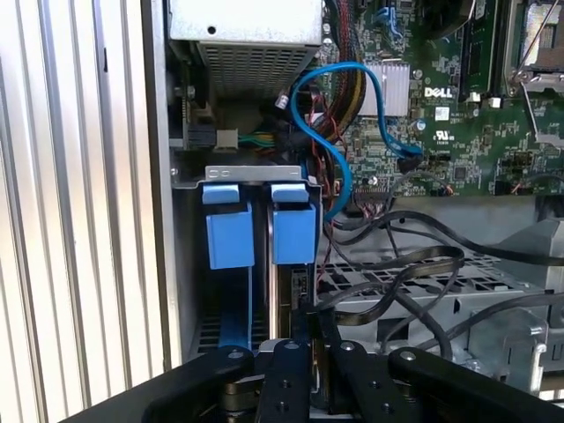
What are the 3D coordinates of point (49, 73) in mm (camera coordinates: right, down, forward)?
(-186, -114, 277)

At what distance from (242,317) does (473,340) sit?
0.169 meters

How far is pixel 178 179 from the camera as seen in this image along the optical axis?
15.5 cm

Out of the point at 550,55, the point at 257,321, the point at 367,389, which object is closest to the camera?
the point at 367,389

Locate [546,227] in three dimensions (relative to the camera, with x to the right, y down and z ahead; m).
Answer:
(0.201, 0.009, 0.261)

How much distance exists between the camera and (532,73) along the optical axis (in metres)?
0.311

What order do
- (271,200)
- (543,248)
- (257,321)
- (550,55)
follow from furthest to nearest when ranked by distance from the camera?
1. (550,55)
2. (543,248)
3. (257,321)
4. (271,200)

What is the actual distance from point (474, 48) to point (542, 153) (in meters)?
0.127

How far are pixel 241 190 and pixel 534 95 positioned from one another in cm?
31.2

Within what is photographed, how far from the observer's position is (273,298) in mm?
179

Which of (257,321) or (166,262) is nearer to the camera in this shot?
(166,262)

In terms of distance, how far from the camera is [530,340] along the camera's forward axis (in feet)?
0.653

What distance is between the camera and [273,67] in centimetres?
17.9

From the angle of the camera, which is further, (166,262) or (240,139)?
(240,139)

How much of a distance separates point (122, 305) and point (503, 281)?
1.064 feet

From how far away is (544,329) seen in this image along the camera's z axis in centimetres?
19.3

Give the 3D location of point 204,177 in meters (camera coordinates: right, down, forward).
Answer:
(-0.036, -0.018, 0.163)

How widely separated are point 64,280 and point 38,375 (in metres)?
0.094

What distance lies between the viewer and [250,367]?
10.1 cm

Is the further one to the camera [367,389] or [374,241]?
[374,241]

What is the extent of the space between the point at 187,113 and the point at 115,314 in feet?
0.744

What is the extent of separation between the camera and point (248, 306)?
20.9 centimetres

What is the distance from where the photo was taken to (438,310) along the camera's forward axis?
252 mm
